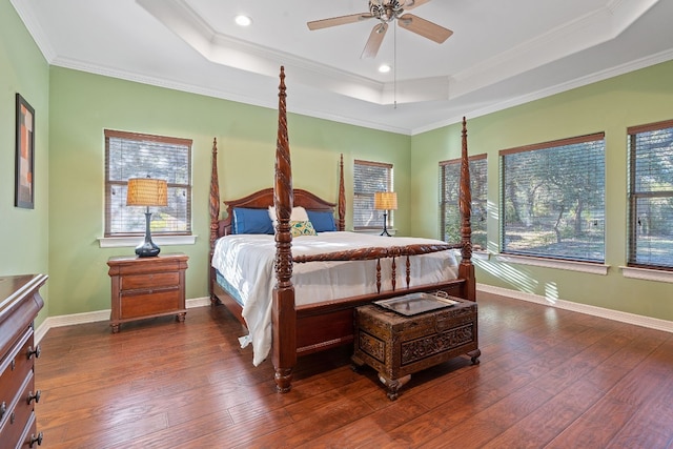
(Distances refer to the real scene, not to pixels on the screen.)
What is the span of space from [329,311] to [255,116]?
3.21m

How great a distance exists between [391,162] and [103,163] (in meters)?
4.23

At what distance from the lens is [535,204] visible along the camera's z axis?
430 cm

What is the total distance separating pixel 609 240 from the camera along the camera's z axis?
359cm

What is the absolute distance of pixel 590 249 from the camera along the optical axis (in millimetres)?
3809

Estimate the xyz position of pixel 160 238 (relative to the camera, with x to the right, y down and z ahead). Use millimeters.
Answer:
(-2079, 161, 3826)

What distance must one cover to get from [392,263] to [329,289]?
1.89ft

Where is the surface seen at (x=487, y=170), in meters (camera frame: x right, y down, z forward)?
(2.24, -0.80, 4.80)

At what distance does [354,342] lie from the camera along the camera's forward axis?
7.73 ft

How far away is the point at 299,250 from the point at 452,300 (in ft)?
4.13

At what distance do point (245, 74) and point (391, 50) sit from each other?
1.65m

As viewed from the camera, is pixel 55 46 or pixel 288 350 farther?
pixel 55 46

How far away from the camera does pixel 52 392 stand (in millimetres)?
2070

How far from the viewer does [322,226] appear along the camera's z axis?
466 centimetres

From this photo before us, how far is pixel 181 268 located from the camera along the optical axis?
11.3 ft

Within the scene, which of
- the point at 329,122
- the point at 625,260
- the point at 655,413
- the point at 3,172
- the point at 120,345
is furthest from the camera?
the point at 329,122

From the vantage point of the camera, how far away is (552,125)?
4051mm

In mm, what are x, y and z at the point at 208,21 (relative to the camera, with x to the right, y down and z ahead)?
(-1215, -1930, 3082)

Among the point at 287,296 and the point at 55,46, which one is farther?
the point at 55,46

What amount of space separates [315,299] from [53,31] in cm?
335

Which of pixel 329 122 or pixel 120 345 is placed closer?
pixel 120 345

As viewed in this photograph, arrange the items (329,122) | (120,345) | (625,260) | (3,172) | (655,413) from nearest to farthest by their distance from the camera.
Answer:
1. (655,413)
2. (3,172)
3. (120,345)
4. (625,260)
5. (329,122)

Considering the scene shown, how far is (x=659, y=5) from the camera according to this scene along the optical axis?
252cm
